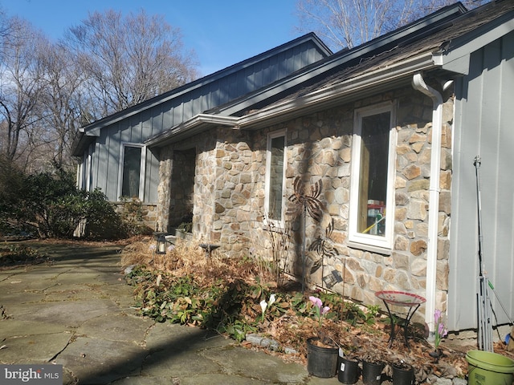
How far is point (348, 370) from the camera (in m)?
3.29
